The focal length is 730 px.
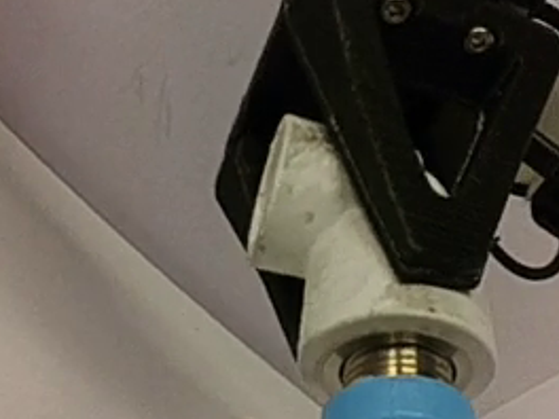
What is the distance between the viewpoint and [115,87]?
60.9 cm

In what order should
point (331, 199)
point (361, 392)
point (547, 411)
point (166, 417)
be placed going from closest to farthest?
point (361, 392) → point (331, 199) → point (166, 417) → point (547, 411)

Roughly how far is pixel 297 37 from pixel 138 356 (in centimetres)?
46.9

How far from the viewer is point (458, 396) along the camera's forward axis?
0.386ft

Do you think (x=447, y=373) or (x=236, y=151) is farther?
(x=236, y=151)

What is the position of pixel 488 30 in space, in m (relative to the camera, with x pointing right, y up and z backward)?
(0.046, 0.040, -0.155)

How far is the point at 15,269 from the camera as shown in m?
0.524

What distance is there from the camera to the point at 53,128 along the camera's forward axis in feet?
2.072

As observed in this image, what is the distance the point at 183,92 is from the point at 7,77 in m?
0.160

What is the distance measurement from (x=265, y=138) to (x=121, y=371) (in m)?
0.406

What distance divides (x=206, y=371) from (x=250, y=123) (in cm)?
48.1

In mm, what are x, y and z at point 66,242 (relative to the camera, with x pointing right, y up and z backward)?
(-178, -27, -593)

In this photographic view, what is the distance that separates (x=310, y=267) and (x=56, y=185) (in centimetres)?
52.4

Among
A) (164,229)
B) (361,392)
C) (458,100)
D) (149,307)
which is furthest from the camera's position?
(164,229)

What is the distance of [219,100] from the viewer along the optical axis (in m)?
0.609

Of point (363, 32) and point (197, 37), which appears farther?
point (197, 37)

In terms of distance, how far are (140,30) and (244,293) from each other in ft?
0.888

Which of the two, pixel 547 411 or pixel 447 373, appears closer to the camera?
pixel 447 373

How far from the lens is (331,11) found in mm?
147

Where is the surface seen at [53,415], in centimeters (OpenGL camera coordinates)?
(-15.6, -14.0, -47.3)

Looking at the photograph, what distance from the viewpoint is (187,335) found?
2.143 ft

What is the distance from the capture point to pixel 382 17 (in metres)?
0.153

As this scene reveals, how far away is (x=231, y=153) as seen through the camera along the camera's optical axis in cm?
19.8
